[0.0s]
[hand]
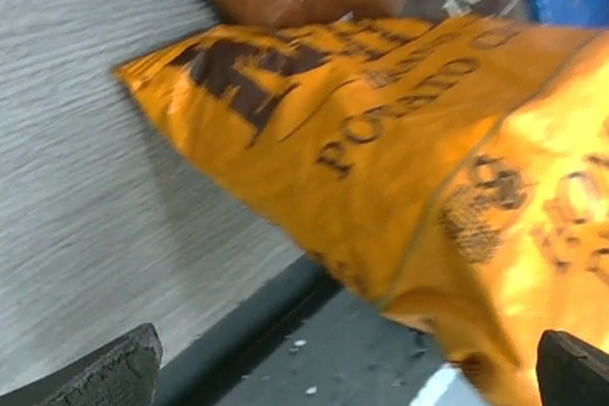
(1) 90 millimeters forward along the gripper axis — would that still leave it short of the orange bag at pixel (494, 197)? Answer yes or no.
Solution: No
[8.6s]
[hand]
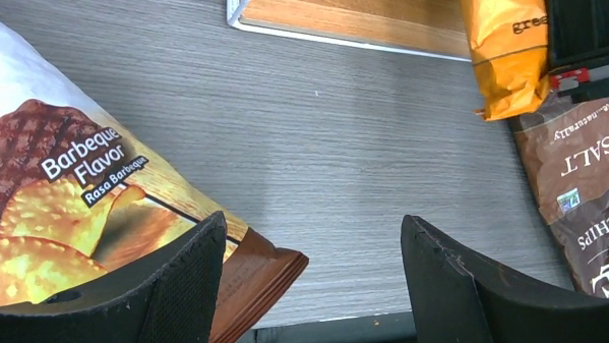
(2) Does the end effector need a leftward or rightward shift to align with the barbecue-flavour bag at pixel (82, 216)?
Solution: Hmm, left.
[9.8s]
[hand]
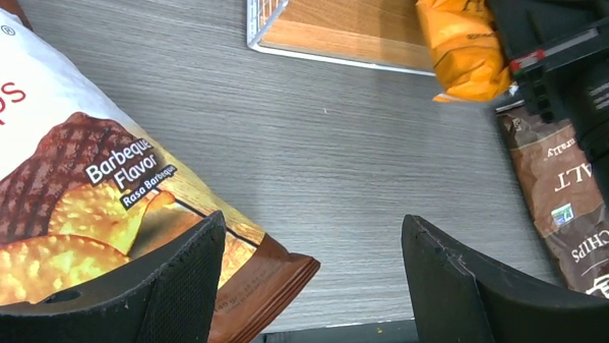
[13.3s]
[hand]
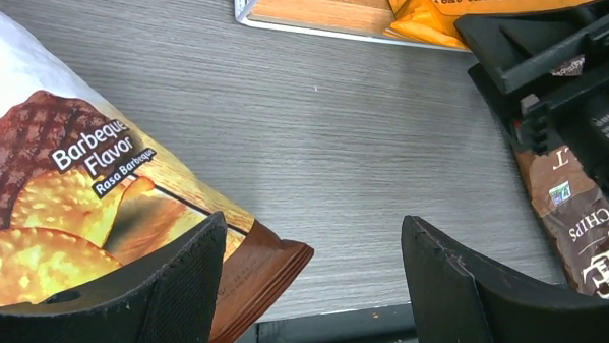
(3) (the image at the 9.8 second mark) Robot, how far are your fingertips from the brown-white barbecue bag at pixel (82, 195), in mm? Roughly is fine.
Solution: The gap is 106 millimeters.
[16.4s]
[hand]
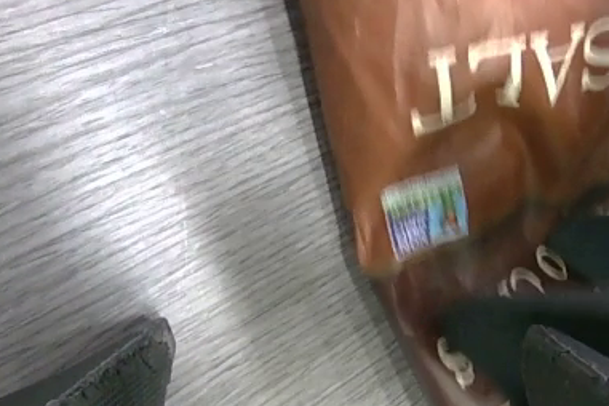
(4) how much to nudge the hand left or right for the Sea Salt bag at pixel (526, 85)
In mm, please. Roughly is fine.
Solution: Approximately 47 millimeters right.
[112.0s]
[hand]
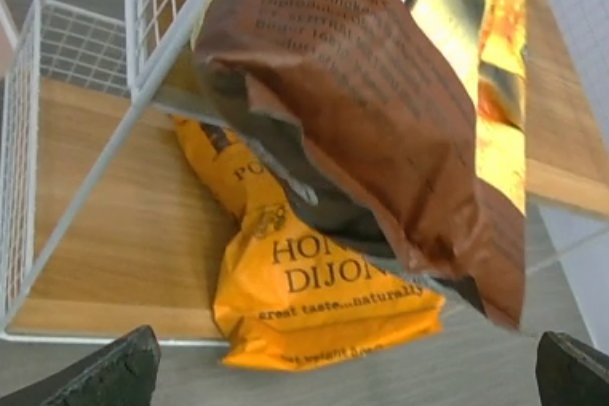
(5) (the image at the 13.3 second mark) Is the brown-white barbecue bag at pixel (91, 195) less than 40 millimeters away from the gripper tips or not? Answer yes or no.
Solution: No
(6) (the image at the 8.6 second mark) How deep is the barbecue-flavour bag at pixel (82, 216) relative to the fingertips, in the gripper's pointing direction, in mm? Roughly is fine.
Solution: Looks like 11 millimeters.
